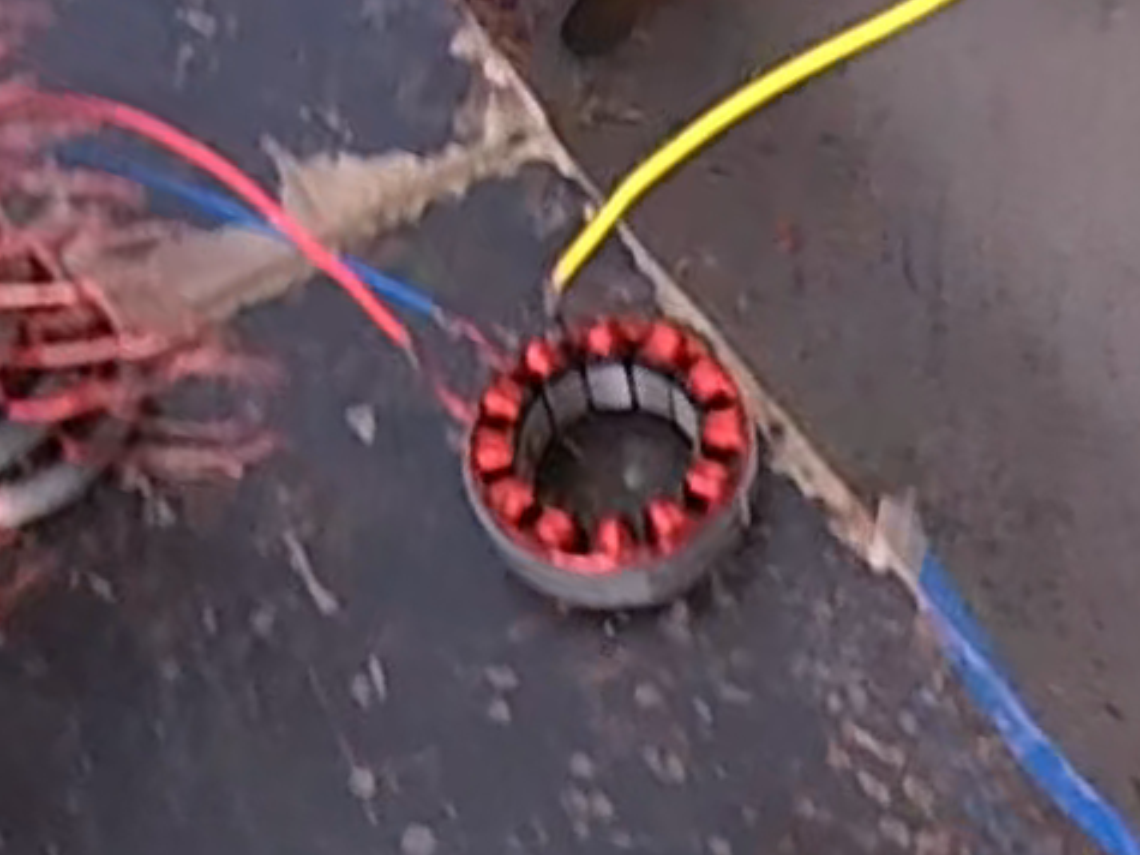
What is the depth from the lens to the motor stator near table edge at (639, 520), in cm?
53.4
